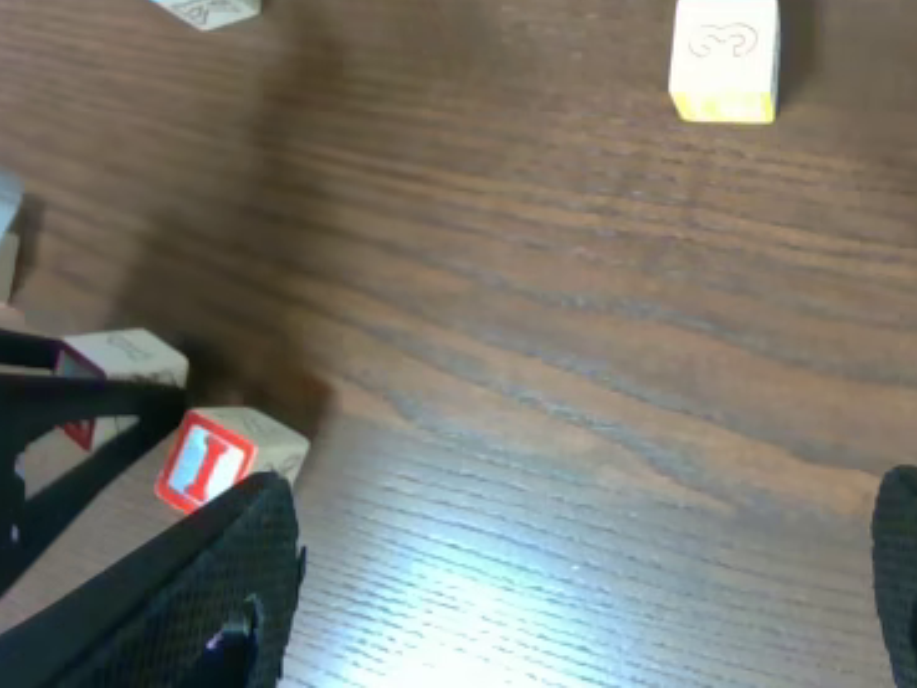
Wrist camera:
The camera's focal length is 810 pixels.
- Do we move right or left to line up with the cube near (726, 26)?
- right
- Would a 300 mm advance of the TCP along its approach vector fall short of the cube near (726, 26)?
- no
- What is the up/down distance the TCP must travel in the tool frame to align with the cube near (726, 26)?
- 29 mm up
